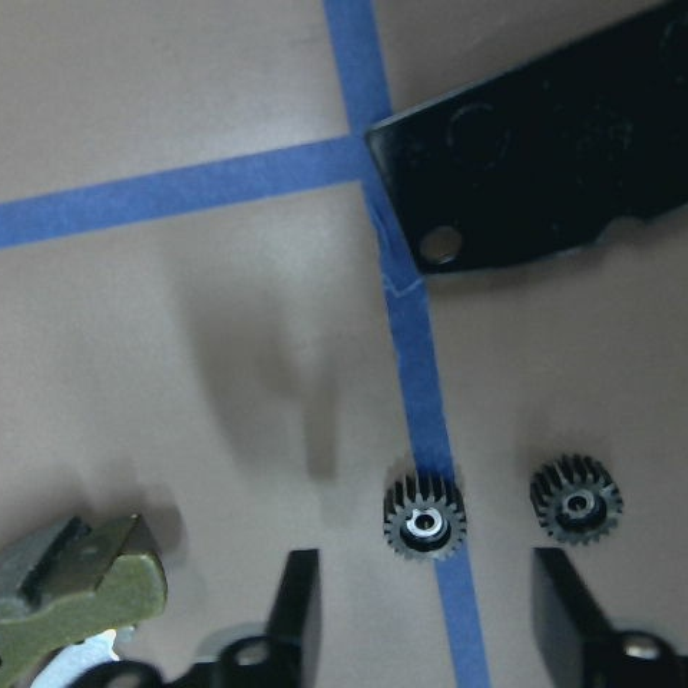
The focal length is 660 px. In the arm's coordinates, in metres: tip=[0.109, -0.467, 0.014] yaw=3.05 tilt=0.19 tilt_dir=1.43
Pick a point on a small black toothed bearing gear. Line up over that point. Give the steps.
Small black toothed bearing gear: pixel (426, 516)
Where the gripper would land: (421, 547)
Error right in the image ~ 0.001 m
Error up in the image ~ 0.008 m
Image right, in the arm's axes = (cos(yaw), sin(yaw)) = (cos(3.05), sin(3.05)) = (-0.996, 0.091)
Image up, in the arm's axes = (-sin(yaw), cos(yaw)) = (-0.091, -0.996)
Move = error right * image right + error up * image up = 0.001 * (-0.996, 0.091) + 0.008 * (-0.091, -0.996) = (-0.002, -0.008) m
Goal = tip + move = (0.109, -0.467) + (-0.002, -0.008) = (0.107, -0.475) m
Distance to move = sqrt((-0.002)**2 + (-0.008)**2) = 0.008 m
Lined up before moving (within 0.02 m)? 0.008 < 0.02, so yes
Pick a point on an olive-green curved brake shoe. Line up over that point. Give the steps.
Olive-green curved brake shoe: pixel (40, 618)
Where the gripper would land: (421, 547)
Error right in the image ~ -0.097 m
Error up in the image ~ -0.011 m
Image right, in the arm's axes = (cos(yaw), sin(yaw)) = (cos(3.05), sin(3.05)) = (-0.996, 0.091)
Image up, in the arm's axes = (-sin(yaw), cos(yaw)) = (-0.091, -0.996)
Move = error right * image right + error up * image up = -0.097 * (-0.996, 0.091) + (-0.011) * (-0.091, -0.996) = (0.098, 0.002) m
Goal = tip + move = (0.109, -0.467) + (0.098, 0.002) = (0.207, -0.465) m
Distance to move = sqrt(0.098**2 + 0.002**2) = 0.098 m
Lined up before moving (within 0.02 m)? 0.098 >= 0.02, so no
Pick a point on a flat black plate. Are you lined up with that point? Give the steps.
Flat black plate: pixel (599, 136)
Where the gripper would land: (421, 547)
Error right in the image ~ 0.036 m
Error up in the image ~ 0.103 m
Image right, in the arm's axes = (cos(yaw), sin(yaw)) = (cos(3.05), sin(3.05)) = (-0.996, 0.091)
Image up, in the arm's axes = (-sin(yaw), cos(yaw)) = (-0.091, -0.996)
Move = error right * image right + error up * image up = 0.036 * (-0.996, 0.091) + 0.103 * (-0.091, -0.996) = (-0.045, -0.099) m
Goal = tip + move = (0.109, -0.467) + (-0.045, -0.099) = (0.064, -0.566) m
Distance to move = sqrt((-0.045)**2 + (-0.099)**2) = 0.109 m
Lined up (within 0.02 m)? 0.109 >= 0.02, so no
